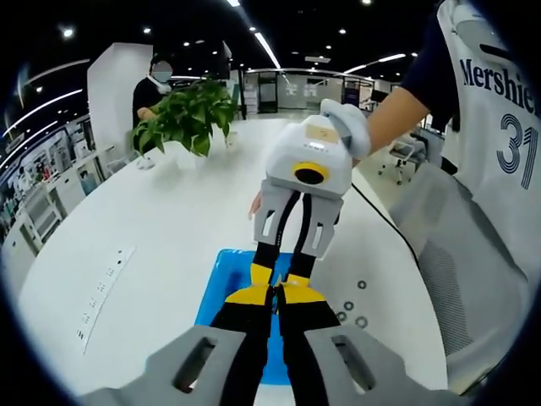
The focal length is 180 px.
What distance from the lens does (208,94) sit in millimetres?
504

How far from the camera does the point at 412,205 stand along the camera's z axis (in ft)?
1.084

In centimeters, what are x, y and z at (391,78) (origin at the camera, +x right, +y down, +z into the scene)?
(411.3, -435.1, 396.5)

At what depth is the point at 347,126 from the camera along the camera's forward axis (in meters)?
0.130

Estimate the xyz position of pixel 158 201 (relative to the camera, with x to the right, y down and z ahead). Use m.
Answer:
(-0.331, -0.006, 0.441)

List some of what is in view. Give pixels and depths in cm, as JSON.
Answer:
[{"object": "potted plant", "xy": [187, 115], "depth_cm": 44.2}]

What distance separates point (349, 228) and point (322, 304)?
29.5cm

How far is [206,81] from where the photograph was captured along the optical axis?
19.23 inches

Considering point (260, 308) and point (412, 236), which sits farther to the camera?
point (412, 236)

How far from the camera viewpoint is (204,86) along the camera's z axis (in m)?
0.495

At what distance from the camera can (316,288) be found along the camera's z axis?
0.239m

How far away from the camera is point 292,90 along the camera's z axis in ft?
17.630

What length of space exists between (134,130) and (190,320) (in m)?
0.610

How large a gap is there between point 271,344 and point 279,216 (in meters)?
0.159

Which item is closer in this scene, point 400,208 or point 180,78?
point 400,208

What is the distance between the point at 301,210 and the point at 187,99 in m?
0.516

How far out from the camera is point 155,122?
452 mm

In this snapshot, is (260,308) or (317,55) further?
(317,55)
